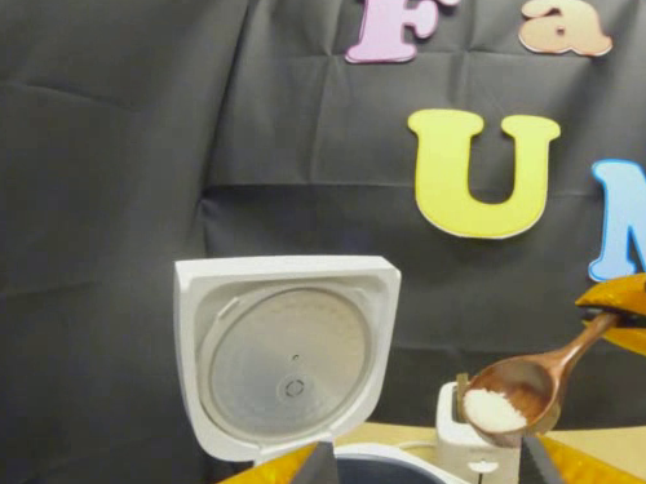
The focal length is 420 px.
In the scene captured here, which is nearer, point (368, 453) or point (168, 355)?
point (368, 453)

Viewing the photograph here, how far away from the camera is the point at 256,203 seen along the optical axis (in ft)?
3.36

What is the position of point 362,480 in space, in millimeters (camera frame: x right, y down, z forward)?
(33, 351, 453)

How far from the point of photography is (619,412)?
73.4 centimetres

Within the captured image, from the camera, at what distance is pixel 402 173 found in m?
0.94

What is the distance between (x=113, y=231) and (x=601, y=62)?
1.25 meters

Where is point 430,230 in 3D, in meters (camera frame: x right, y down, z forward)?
(0.243, -0.031, 0.910)

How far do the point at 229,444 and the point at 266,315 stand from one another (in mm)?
178

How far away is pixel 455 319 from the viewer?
886 mm

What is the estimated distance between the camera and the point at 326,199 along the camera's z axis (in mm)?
980

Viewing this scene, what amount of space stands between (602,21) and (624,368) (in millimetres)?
1073

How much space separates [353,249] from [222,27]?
0.82m

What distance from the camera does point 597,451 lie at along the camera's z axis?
0.60 m

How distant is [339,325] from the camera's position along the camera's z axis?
45.9 centimetres

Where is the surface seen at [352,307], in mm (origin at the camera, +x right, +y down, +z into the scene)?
(31, 84, 457)

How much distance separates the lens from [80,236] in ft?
2.41

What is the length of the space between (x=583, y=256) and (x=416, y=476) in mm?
683

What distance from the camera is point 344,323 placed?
0.46 metres

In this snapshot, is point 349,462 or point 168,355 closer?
point 349,462

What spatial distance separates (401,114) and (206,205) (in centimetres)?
56.4

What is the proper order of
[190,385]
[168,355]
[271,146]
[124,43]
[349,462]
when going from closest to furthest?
[190,385] → [349,462] → [124,43] → [168,355] → [271,146]

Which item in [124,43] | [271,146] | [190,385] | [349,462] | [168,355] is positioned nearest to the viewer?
[190,385]

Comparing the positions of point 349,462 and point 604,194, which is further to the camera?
point 604,194
